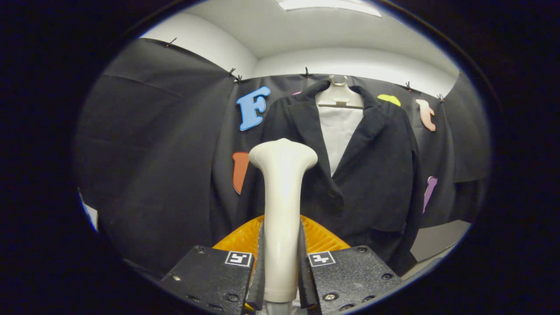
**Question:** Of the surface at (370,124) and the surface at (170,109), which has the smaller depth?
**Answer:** the surface at (370,124)

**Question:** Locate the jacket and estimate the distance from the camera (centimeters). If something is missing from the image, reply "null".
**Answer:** (350,175), 25 cm

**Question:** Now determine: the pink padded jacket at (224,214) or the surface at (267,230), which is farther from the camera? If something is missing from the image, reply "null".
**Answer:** null

